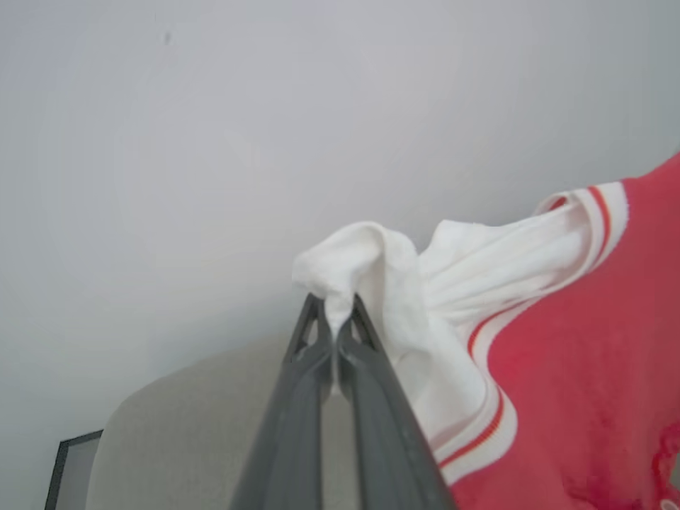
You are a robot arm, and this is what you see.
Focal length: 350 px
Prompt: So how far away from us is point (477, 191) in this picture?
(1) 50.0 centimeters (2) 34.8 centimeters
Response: (1) 50.0 centimeters

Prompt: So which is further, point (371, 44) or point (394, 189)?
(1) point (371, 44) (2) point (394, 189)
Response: (2) point (394, 189)

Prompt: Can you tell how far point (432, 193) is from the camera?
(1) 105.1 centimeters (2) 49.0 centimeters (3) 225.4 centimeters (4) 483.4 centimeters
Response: (2) 49.0 centimeters

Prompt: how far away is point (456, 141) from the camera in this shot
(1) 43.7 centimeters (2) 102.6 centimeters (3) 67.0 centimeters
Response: (1) 43.7 centimeters

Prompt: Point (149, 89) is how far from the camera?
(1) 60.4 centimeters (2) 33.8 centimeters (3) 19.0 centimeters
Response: (2) 33.8 centimeters

